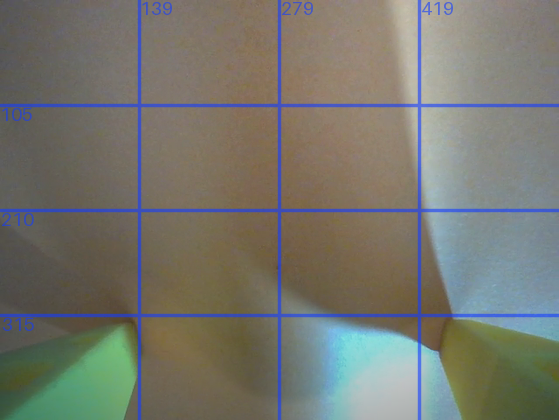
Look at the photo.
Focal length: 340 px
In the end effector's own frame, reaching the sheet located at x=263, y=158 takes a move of 0.6 cm to the left, 5.1 cm up and 0.1 cm forward.
